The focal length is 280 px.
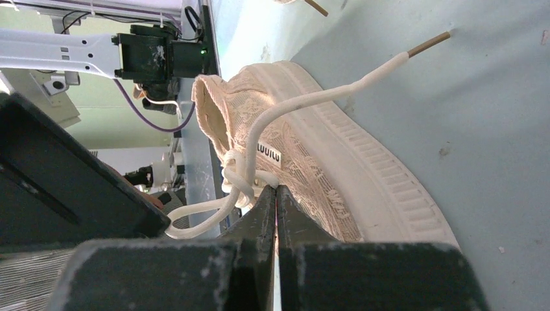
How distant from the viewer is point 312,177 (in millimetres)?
142

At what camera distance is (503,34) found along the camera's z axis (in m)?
0.10

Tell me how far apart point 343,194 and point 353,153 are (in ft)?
0.10

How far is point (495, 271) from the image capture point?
0.11 meters

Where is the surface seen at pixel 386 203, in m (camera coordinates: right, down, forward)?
(0.049, 0.022, 0.125)

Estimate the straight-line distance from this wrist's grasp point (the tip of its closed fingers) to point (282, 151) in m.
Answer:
0.02

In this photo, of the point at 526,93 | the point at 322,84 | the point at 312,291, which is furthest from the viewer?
the point at 322,84

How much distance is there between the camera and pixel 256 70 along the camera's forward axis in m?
0.21

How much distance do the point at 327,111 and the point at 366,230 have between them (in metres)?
0.09

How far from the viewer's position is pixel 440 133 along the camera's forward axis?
0.424ft

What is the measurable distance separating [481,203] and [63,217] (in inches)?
6.89

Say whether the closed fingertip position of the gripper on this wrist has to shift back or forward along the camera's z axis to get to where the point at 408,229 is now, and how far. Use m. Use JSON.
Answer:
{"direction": "back", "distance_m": 0.031}

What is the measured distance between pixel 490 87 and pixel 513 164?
0.03m

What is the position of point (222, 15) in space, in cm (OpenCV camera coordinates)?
(-8.6, -21.8, 43.1)

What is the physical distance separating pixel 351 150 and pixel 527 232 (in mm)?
78

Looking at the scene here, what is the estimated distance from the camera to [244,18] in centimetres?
34.5

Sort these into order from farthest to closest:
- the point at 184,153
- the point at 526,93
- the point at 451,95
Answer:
the point at 184,153, the point at 451,95, the point at 526,93

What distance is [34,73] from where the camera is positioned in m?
0.77

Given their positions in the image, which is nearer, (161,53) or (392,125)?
(392,125)

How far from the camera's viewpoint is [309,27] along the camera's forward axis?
8.71 inches

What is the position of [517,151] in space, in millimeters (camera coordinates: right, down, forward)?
(90, -1, 103)

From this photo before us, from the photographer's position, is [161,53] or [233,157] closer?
[233,157]

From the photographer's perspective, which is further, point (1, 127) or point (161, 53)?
point (161, 53)

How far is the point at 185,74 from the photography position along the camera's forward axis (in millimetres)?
485

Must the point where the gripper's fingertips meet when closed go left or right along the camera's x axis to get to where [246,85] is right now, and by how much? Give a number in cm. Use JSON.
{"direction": "left", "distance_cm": 2.1}

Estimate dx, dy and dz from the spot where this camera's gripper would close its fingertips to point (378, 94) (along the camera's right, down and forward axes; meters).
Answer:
(0.059, -0.054, 0.012)

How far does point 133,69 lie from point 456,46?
439 millimetres
